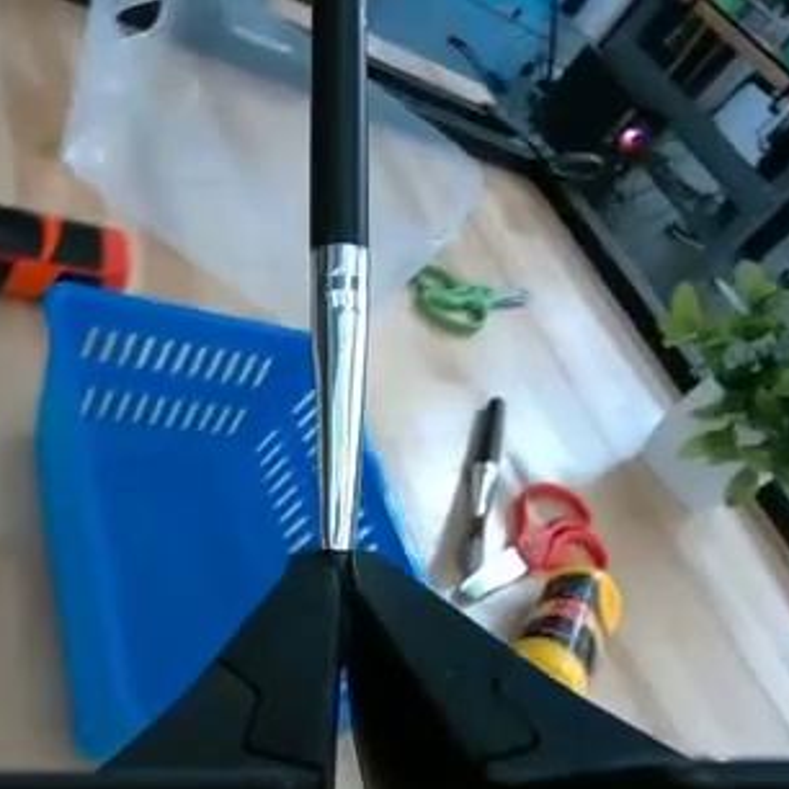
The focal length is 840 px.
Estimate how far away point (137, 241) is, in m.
0.413
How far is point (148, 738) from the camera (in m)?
0.063
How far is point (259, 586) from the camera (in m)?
0.310
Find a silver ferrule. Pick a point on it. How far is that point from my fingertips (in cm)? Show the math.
Where the fingertips would meet: pixel (359, 598), depth ≈ 10.9 cm
Silver ferrule: pixel (336, 259), depth ≈ 11.1 cm
Forward = object depth − fingertip depth = 11.1 − 10.9 = 0.2 cm
Right of the fingertips ≈ -0.3 cm
Down from the fingertips ≈ -4.4 cm
Straight-line distance = √(forward² + right² + down²) = √(0.2² + (-0.3)² + (-4.4)²) = 4.4 cm
